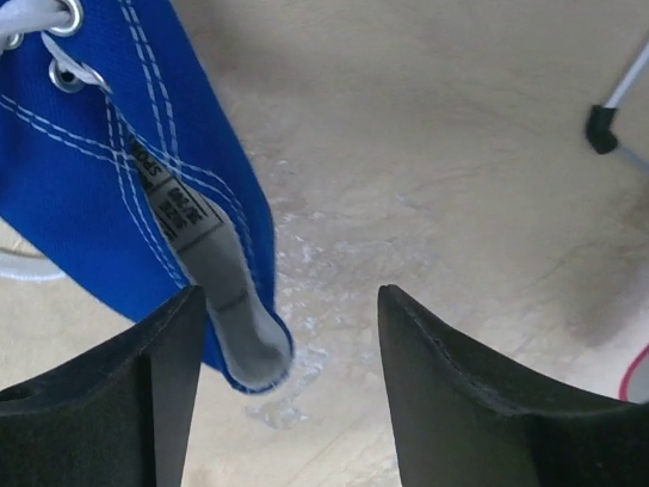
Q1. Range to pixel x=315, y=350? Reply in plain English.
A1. Around 26.2 cm.

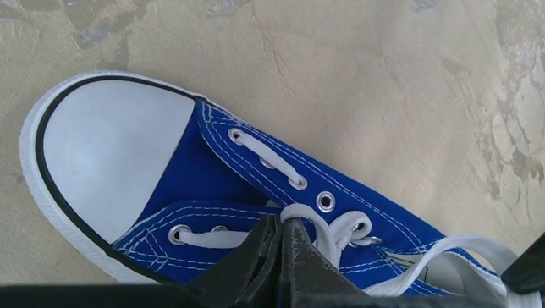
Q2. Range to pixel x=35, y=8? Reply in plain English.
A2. Around 18.4 cm.

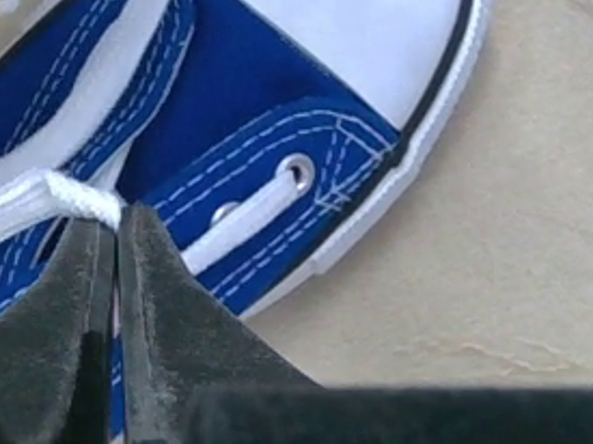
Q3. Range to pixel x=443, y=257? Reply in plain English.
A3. Around 23.7 cm.

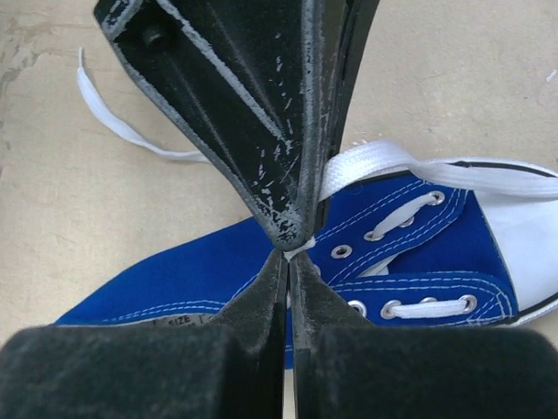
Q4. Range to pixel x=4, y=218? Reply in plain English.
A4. Around 26.4 cm.

